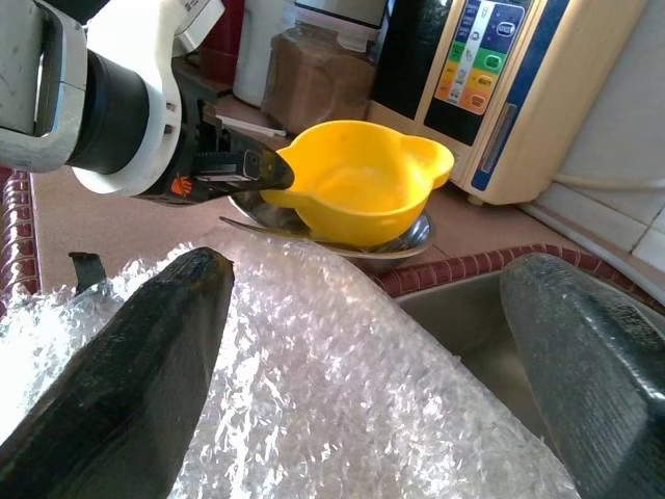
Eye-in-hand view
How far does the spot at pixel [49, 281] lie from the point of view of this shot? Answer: roughly 21.8 centimeters
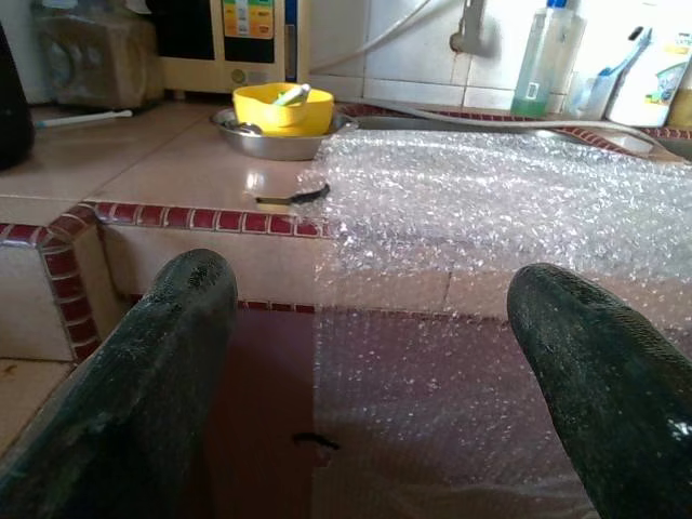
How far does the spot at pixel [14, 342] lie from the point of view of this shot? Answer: roughly 32.7 centimeters
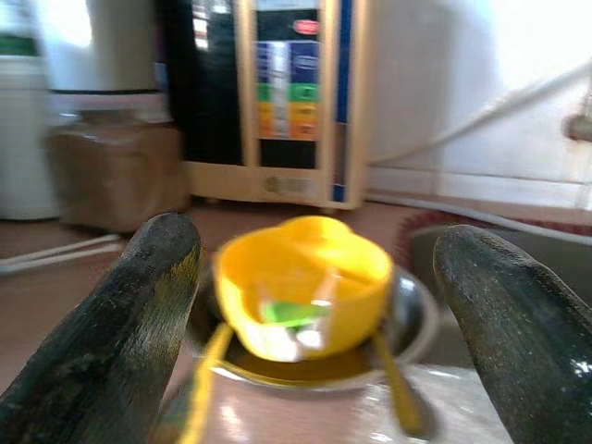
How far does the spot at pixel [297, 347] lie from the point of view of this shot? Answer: roughly 17.5 centimeters
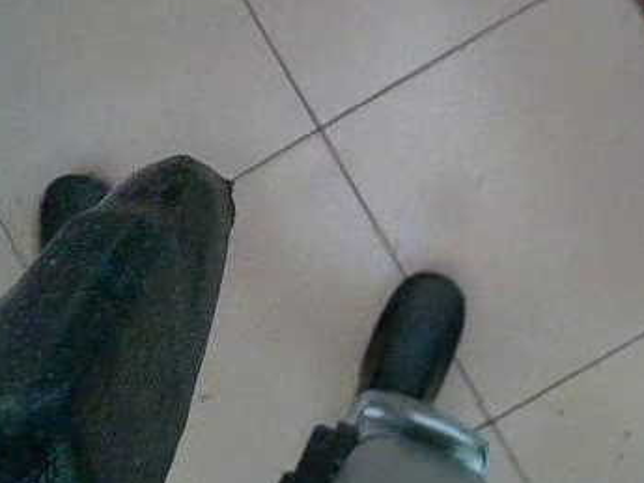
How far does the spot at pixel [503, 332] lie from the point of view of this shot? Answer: roughly 66.0 centimeters
